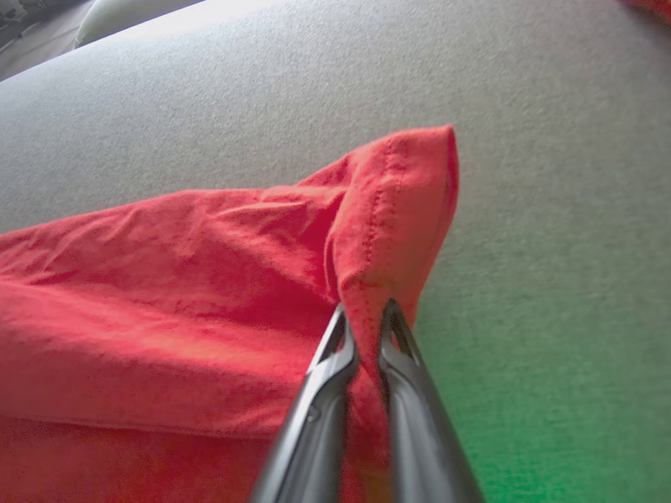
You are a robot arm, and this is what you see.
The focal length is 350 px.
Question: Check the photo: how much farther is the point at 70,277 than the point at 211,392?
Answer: Roughly 45 millimeters farther from the camera.

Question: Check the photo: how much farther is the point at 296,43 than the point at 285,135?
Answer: Roughly 45 millimeters farther from the camera.

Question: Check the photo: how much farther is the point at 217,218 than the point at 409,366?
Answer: Roughly 59 millimeters farther from the camera.

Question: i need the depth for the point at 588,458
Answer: The depth is 80 millimeters.

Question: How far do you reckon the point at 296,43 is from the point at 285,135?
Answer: They're about 80 millimeters apart.

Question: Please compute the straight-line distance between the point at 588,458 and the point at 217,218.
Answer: ~138 millimeters

